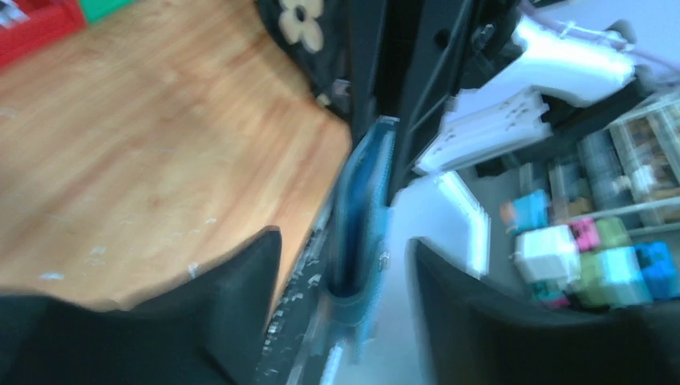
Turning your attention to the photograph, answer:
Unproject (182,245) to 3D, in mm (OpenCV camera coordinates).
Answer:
(-193, 59, 406)

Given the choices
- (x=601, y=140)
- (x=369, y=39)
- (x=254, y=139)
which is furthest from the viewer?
(x=601, y=140)

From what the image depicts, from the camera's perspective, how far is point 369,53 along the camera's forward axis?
165 mm

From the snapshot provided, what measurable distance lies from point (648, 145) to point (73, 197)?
531.1 centimetres

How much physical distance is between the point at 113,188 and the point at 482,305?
1.337 feet

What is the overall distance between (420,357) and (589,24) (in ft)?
2.320

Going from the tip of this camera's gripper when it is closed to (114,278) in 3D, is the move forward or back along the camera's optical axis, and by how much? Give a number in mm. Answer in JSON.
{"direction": "forward", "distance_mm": 198}

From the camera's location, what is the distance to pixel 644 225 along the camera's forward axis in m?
3.827

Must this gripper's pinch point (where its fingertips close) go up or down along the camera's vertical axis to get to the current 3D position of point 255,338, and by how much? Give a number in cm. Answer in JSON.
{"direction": "down", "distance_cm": 2.5}

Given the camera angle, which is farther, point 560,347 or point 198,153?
point 198,153

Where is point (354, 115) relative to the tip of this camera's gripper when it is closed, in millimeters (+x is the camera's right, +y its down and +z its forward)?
(5, -58, 20)

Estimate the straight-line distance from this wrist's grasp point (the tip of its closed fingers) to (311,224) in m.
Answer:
0.420

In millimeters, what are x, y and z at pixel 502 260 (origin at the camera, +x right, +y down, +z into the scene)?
(1577, 648, 3479)

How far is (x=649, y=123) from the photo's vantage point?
13.455 ft

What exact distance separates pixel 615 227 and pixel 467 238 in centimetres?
391.9

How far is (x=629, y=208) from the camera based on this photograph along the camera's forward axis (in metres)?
3.846

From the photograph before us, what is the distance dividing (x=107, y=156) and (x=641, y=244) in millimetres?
4739

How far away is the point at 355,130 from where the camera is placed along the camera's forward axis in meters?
0.170

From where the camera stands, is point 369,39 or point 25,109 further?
point 25,109

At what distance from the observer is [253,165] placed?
1.688 ft

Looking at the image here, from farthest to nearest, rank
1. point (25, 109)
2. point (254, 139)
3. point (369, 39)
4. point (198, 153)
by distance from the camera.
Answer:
point (254, 139) > point (198, 153) > point (25, 109) > point (369, 39)

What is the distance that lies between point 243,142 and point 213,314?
0.468 meters

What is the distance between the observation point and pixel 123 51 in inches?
16.45

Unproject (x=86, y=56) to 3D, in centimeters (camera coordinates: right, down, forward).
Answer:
(-29.4, -15.8, 38.6)

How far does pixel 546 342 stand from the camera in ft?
0.153

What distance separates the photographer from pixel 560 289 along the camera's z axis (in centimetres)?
382.5

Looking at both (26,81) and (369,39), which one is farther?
(26,81)
